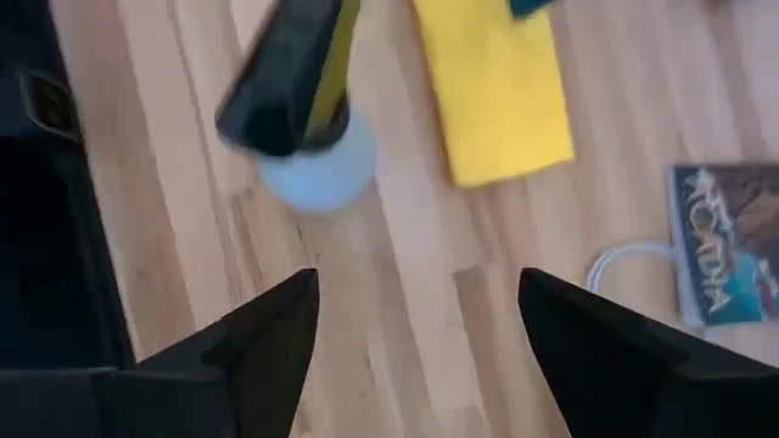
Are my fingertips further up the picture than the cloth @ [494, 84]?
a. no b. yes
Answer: a
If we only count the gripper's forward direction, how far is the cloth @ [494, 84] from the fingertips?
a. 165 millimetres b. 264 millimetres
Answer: b
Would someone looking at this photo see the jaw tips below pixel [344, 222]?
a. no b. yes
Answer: b
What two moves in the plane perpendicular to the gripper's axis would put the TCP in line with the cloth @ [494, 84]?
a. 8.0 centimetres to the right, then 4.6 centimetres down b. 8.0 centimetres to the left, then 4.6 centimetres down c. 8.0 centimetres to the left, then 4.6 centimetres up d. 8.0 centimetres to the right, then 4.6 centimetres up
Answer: d
